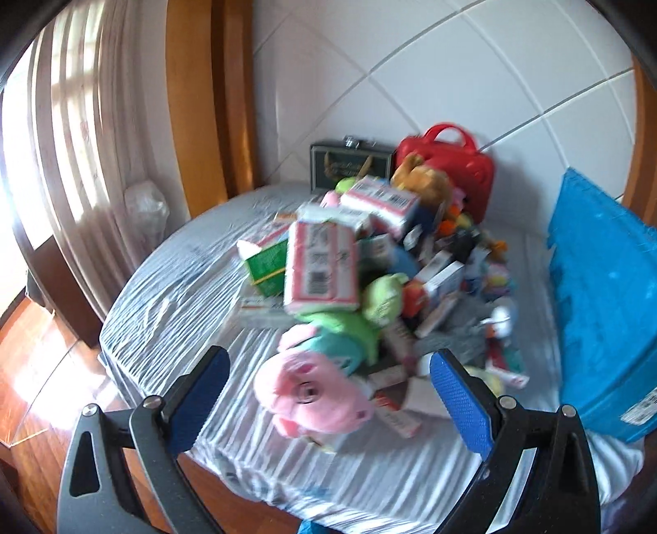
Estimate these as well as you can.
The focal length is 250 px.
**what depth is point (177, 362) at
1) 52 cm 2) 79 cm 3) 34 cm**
3

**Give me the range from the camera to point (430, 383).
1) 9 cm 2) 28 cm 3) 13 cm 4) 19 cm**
2

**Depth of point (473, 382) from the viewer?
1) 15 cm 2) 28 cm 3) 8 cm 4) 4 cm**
3

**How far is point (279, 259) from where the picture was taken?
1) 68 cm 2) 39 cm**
2

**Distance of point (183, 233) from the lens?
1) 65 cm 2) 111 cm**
1

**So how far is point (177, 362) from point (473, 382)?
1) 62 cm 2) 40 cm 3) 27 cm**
2

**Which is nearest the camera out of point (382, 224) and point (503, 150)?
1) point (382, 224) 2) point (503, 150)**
1

